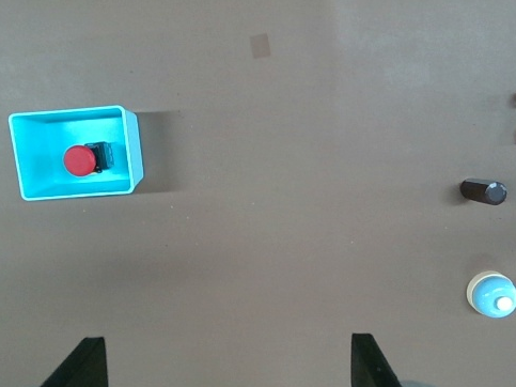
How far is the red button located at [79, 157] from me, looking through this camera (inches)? 19.6 in
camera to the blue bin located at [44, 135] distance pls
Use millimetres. 555 mm
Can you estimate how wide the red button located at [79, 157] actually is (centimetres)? 3.7 cm
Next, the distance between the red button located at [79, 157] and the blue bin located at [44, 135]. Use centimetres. 10.0 cm
